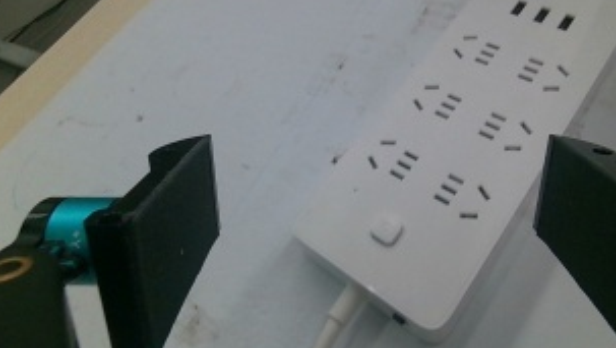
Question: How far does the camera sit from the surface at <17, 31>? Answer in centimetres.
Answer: 166 centimetres.

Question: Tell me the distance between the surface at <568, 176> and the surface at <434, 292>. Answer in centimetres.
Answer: 10 centimetres.

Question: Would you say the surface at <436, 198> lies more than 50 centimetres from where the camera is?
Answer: No.

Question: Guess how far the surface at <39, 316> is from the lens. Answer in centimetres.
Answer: 6 centimetres.

